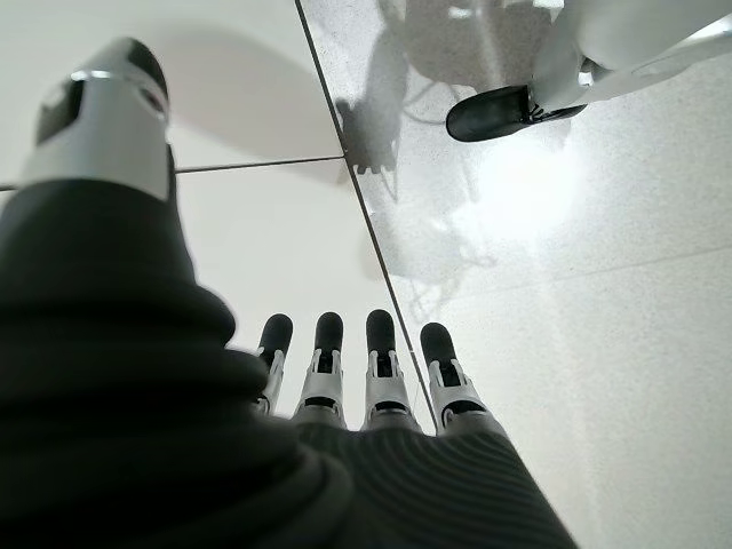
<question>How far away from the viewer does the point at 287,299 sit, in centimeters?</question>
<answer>30.7</answer>
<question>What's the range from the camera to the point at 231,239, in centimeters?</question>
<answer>25.9</answer>
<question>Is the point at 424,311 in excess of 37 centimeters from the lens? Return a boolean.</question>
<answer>True</answer>
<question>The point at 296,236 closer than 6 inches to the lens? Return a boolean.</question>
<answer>False</answer>
